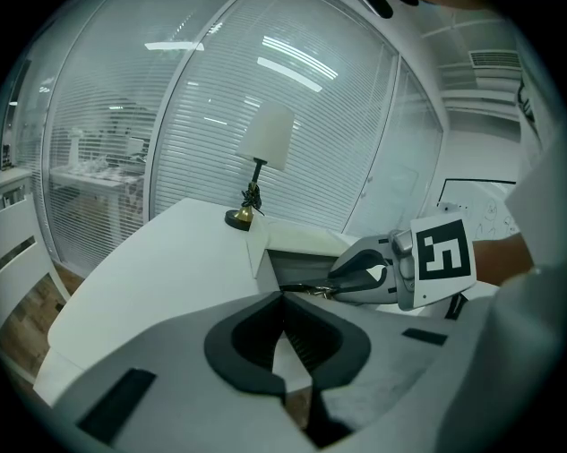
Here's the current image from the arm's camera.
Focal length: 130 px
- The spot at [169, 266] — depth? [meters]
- 0.184 m.
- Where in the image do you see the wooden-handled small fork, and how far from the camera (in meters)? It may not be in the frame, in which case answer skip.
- skip
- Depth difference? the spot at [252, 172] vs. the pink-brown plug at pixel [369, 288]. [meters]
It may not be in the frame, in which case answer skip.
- skip
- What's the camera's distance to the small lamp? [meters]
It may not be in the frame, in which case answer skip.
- 0.333 m.
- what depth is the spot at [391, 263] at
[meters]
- 0.154 m.
